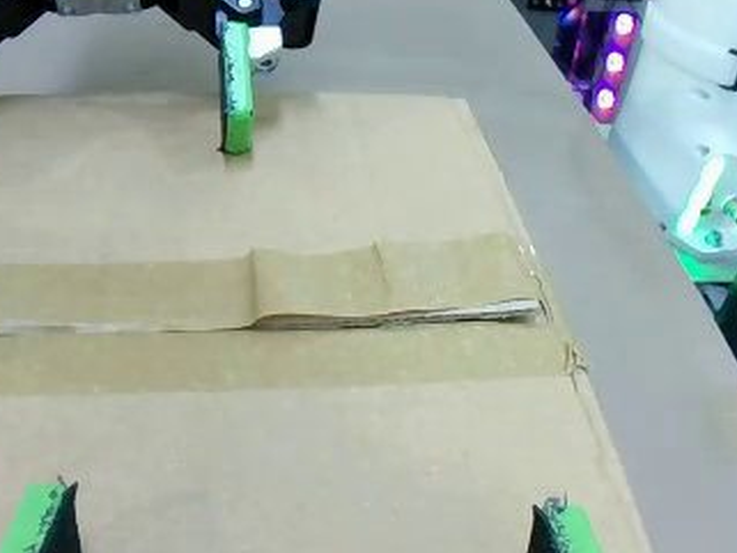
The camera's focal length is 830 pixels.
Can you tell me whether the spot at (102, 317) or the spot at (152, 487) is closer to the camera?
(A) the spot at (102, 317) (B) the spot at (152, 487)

(B)

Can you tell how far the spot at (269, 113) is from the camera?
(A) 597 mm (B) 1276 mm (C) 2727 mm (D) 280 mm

(D)

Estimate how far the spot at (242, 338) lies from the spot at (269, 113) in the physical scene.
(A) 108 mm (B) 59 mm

(A)

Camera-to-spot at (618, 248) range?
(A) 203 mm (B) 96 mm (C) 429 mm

(C)

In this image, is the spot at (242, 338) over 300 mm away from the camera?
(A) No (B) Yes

(A)

